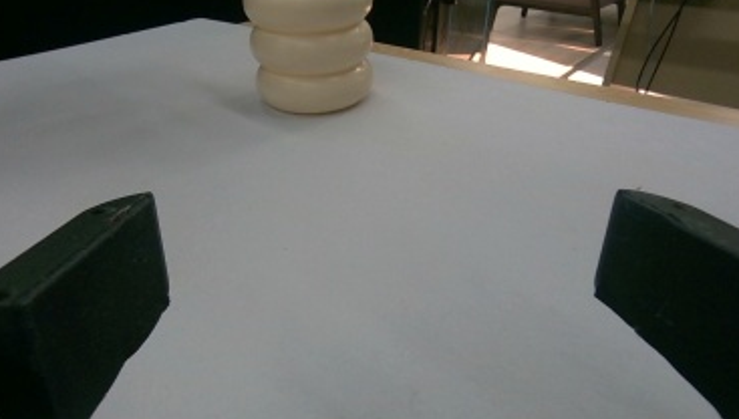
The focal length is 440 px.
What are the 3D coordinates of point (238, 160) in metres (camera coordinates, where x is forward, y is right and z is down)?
(0.305, -0.093, -0.035)

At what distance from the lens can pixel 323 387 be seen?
0.161 meters

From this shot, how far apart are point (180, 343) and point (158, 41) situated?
53.0 cm

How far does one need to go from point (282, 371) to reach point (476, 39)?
214.0 cm

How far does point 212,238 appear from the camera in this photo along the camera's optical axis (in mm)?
233

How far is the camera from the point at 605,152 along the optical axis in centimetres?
31.2

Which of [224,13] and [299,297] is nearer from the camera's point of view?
[299,297]

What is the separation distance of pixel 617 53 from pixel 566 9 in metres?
2.020

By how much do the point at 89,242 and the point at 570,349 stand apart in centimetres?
17.3

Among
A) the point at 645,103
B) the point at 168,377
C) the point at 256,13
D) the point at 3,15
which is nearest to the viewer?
the point at 168,377

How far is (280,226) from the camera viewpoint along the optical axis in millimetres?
242

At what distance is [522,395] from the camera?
0.159 meters

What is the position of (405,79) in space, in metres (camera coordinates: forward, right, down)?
(0.440, 0.035, -0.129)

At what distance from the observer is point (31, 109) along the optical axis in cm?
38.8

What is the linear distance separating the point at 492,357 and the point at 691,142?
25.9cm

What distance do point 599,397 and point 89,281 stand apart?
16.6cm

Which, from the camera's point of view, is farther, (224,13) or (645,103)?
(224,13)

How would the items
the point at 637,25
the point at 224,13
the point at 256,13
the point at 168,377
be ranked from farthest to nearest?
the point at 637,25
the point at 224,13
the point at 256,13
the point at 168,377

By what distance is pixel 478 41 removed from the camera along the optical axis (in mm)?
2099

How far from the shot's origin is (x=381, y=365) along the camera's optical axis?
0.169m

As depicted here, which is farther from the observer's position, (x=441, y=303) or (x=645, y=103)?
(x=645, y=103)

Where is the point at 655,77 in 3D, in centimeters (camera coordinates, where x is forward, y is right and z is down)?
(134.4, 85.1, -39.3)

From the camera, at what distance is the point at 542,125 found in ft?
1.143
